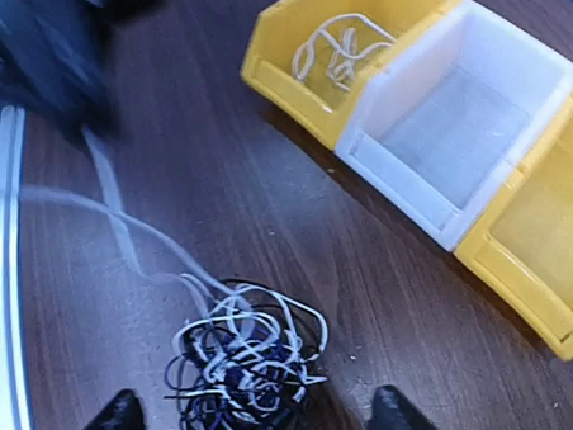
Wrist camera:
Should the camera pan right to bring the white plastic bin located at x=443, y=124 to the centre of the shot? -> Yes
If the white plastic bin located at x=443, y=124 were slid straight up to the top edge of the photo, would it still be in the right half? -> Yes
